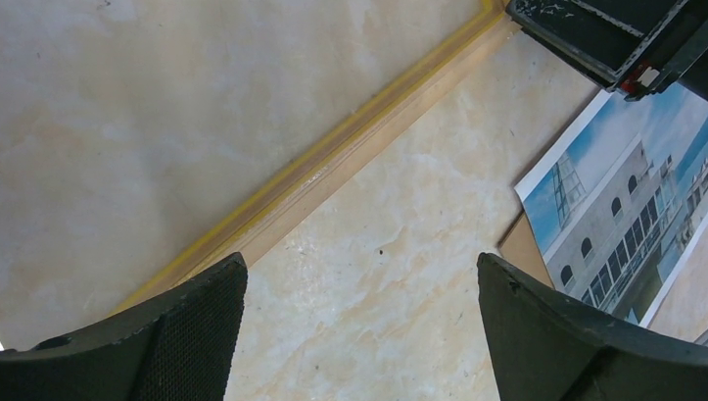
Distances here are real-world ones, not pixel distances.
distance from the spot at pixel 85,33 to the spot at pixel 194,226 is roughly 3.6 inches
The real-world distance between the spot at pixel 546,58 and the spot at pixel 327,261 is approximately 9.3 inches.
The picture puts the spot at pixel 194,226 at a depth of 8.0 inches.
